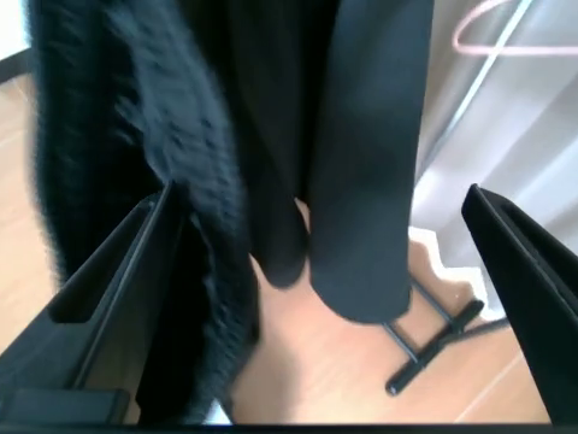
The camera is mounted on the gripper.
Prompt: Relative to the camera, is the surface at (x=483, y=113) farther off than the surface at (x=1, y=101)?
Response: no

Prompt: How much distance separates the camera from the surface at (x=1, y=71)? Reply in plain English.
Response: The camera is separated from the surface at (x=1, y=71) by 149.2cm.

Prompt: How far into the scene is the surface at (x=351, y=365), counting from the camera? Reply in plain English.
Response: The surface at (x=351, y=365) lies at roughly 113.9cm from the camera.

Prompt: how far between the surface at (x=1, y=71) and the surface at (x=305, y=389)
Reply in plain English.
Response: Between the surface at (x=1, y=71) and the surface at (x=305, y=389), the distance is 159.8cm.

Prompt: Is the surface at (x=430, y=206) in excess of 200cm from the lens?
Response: no

